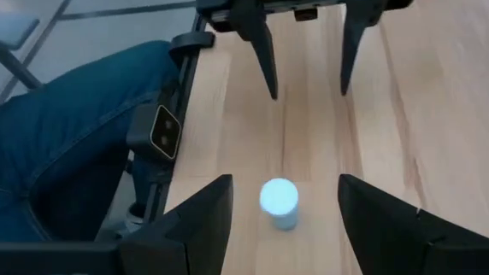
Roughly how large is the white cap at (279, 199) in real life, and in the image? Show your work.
Physical span: about 2.6 cm
Opposite edges: (279, 178), (279, 216)
Apparent span = 216 - 178 = 38 px
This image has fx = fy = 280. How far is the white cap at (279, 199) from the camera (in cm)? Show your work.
Distance from the camera = focal length * physical span / apparent span = 280 * 2.6 / 38 = 19.2 cm
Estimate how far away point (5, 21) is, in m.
0.654
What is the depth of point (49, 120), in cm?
58.7
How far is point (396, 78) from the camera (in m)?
0.293
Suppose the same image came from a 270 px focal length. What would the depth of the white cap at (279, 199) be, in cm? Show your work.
Distance from the camera = focal length * physical span / apparent span = 270 * 2.6 / 38 = 18.5 cm
